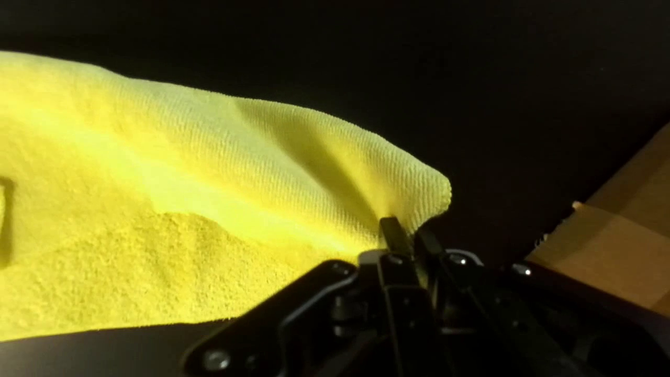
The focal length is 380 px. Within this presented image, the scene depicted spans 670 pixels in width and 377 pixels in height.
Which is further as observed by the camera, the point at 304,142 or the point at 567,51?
the point at 567,51

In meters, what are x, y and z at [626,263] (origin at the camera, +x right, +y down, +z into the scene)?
(0.235, 0.059, 0.314)

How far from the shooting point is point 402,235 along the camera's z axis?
15.0 centimetres

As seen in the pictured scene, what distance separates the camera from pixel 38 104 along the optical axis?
0.20m

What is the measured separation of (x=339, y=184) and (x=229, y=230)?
107 millimetres

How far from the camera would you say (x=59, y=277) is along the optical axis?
0.828ft

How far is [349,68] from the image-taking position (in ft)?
0.85

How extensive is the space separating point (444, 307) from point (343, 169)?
83 millimetres

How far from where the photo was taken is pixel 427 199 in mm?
164

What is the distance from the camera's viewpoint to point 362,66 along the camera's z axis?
0.26 m

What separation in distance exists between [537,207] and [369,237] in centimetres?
24.8

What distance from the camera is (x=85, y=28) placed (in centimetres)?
20.7

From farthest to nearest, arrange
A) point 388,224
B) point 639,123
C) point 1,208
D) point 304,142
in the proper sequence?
point 639,123 > point 1,208 > point 304,142 > point 388,224

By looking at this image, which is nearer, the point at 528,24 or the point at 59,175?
the point at 59,175

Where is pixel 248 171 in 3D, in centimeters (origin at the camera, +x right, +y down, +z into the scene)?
(-4.4, -1.0, 19.0)

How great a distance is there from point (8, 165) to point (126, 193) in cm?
6.1

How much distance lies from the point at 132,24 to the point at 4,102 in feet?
0.25

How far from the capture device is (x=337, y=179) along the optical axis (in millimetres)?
190

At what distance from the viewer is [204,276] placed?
10.97 inches

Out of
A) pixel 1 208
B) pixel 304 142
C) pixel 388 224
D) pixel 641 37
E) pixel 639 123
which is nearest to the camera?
pixel 388 224

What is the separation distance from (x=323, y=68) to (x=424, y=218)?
0.14 metres

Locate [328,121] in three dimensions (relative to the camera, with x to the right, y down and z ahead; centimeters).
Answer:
(-0.4, -3.4, 18.9)

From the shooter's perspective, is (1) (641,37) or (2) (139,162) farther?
(1) (641,37)
